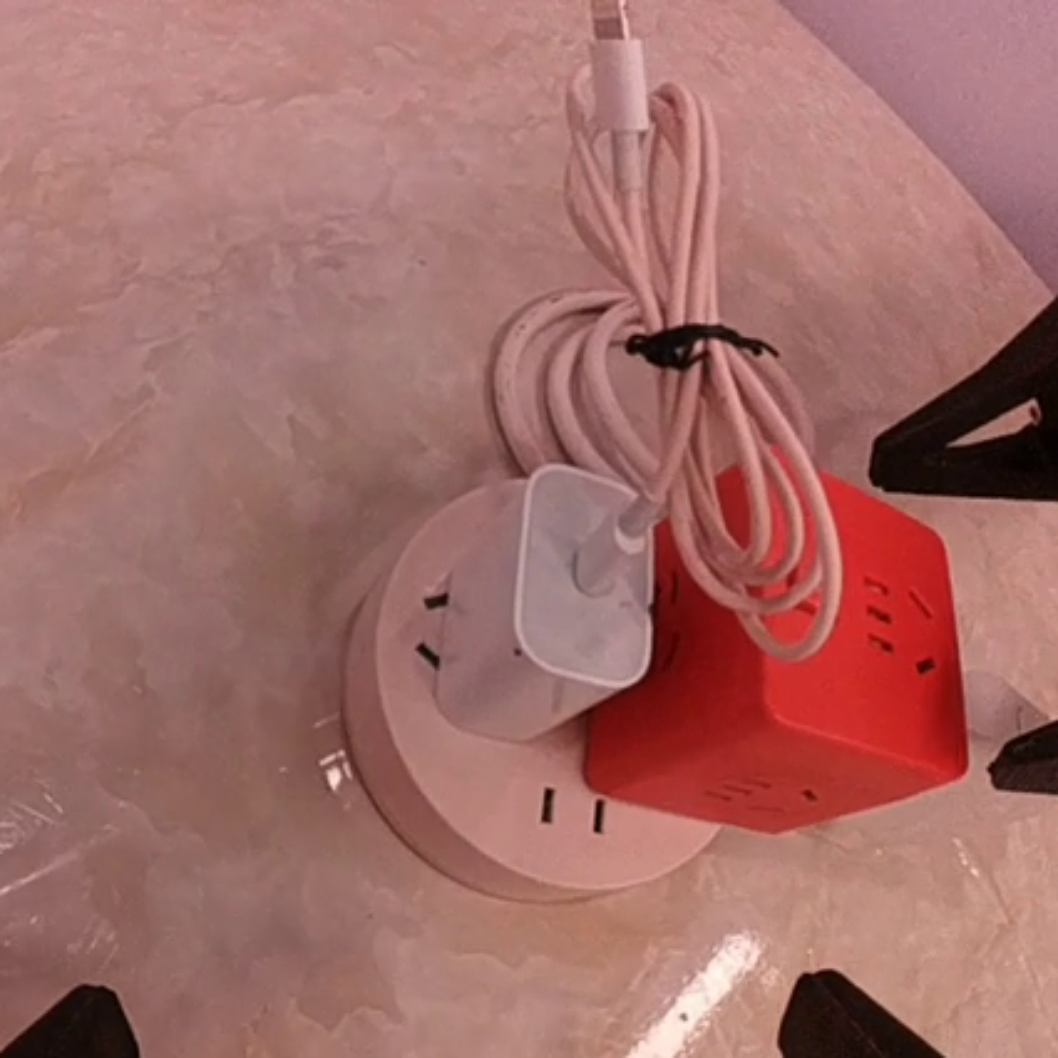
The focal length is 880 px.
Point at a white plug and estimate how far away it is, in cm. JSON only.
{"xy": [545, 644], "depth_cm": 14.9}
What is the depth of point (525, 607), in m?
0.150
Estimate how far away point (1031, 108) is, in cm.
46.4
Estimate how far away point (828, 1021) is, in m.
0.082
